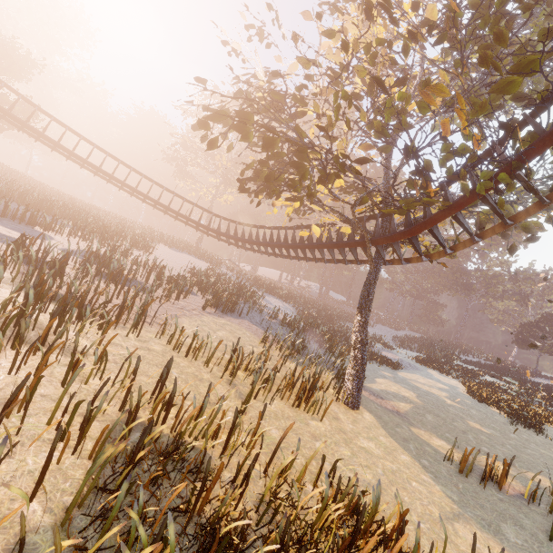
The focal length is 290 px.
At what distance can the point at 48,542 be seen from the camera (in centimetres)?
349

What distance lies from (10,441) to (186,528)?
8.90 feet

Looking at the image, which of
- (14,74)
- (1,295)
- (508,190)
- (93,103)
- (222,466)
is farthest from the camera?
(93,103)

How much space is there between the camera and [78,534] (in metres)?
3.68

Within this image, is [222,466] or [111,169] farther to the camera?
[111,169]

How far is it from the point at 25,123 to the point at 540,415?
38877 millimetres

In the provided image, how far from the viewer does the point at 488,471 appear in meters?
9.76

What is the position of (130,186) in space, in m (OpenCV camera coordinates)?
(-11.39, -7.01, 22.52)

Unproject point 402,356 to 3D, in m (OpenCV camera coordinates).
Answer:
(13.10, 8.28, 30.31)

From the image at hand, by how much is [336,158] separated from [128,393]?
24.3 feet

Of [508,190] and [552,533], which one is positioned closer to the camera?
[508,190]

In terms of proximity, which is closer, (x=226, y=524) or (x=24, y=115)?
(x=226, y=524)

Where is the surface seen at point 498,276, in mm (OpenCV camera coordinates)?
(38634, -29, 50762)

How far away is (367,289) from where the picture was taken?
12.5 meters

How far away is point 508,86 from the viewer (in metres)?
6.81

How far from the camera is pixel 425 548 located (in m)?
6.29

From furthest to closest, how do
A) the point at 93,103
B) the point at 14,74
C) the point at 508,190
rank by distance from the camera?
the point at 93,103
the point at 14,74
the point at 508,190

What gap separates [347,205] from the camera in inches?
2045

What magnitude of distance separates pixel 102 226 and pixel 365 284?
21993 mm

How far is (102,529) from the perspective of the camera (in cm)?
383

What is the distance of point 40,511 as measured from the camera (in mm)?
3746

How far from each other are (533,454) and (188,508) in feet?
55.3

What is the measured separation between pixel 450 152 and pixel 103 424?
35.7ft
